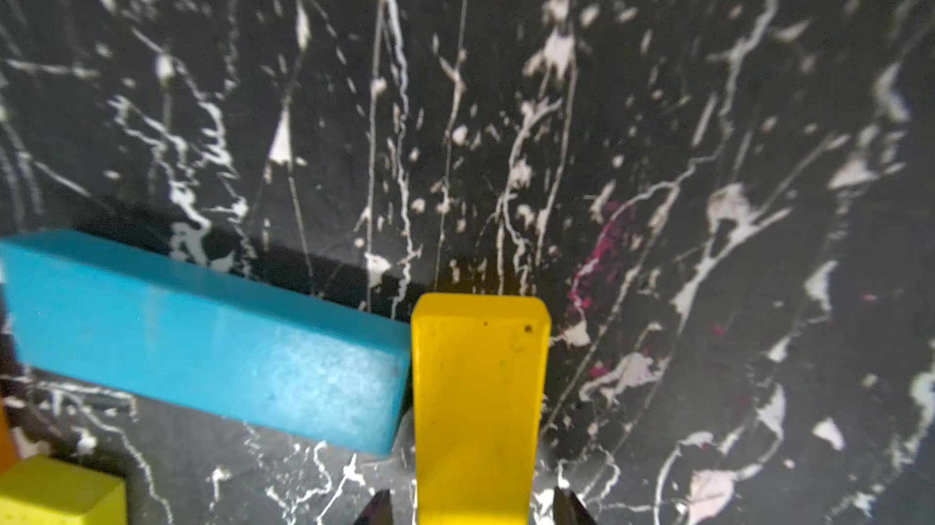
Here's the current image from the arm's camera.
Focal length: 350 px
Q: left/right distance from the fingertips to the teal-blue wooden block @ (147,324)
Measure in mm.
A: left 74
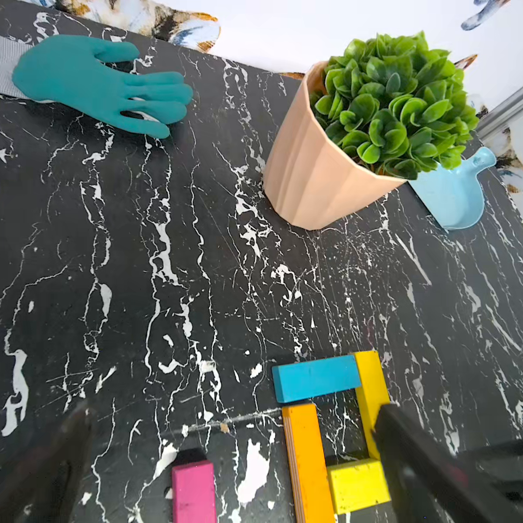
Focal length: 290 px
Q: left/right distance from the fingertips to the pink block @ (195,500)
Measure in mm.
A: left 30
